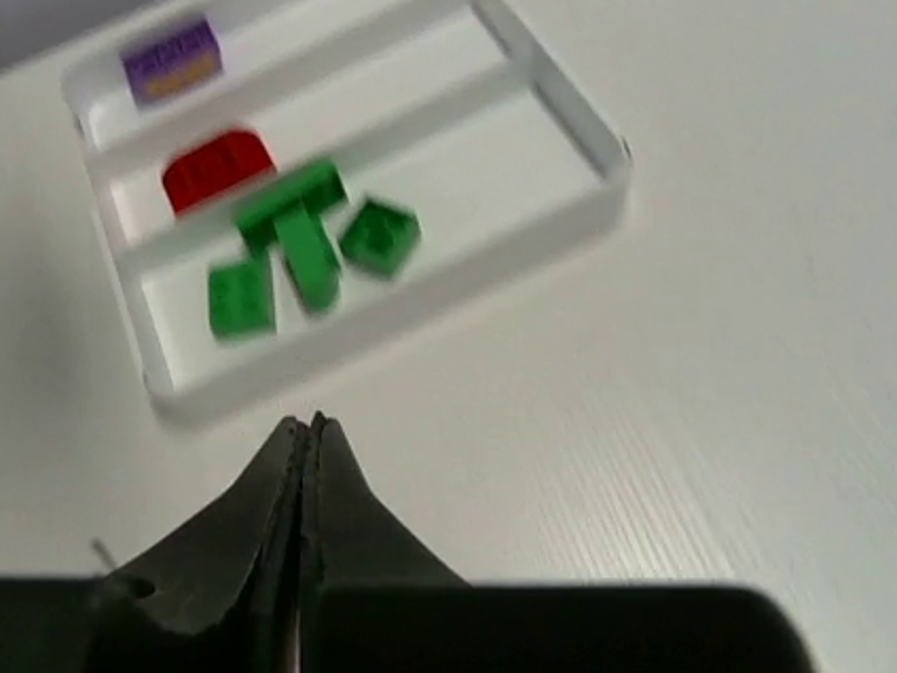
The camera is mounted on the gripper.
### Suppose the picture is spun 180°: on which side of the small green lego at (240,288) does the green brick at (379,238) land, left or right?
left

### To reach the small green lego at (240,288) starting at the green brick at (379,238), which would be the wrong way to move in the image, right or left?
right

